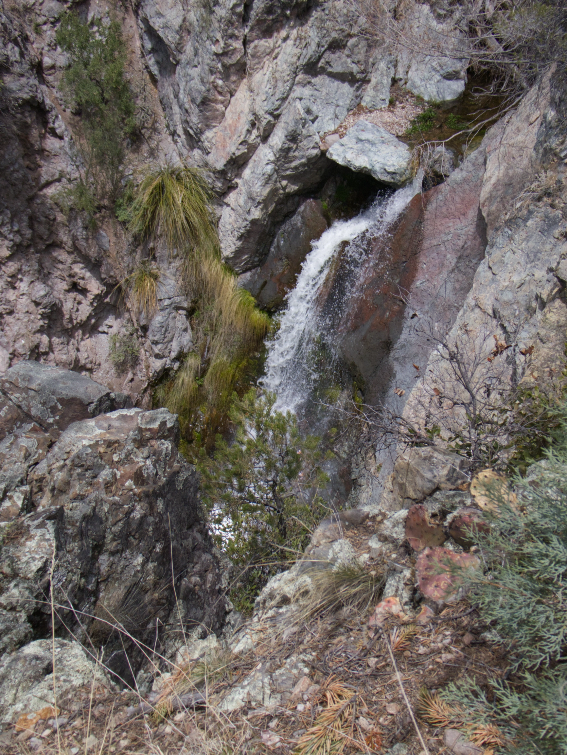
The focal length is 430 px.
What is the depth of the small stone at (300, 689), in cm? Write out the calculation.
Endpoints: (308, 677), (292, 700)
Actual size ≈ 10.0 cm
Size in pixels = √((308 − 292)² + (700 − 677)²) = 28 px
Distance from the camera = focal length × actual size ÷ size in pixels = 430 × 10.0 ÷ 28 = 153.6 cm
